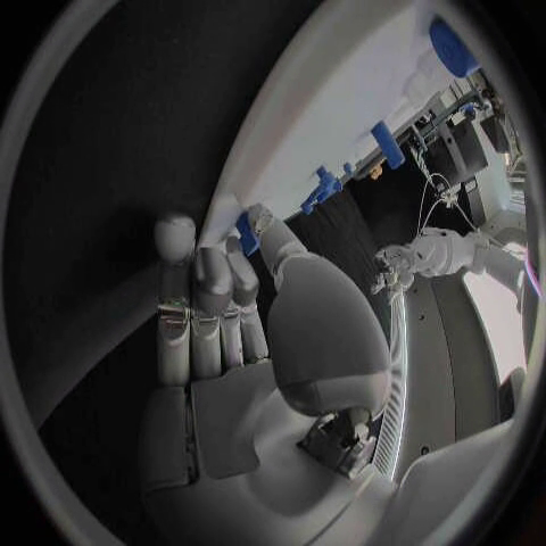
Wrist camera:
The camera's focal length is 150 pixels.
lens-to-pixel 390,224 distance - 228 cm.
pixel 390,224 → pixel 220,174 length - 326 cm.
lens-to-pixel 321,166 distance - 11 cm.
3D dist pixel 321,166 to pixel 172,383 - 16 cm.
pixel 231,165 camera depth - 6 cm.
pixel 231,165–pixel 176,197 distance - 3 cm.
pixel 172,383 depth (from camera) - 7 cm.
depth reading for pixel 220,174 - 7 cm.
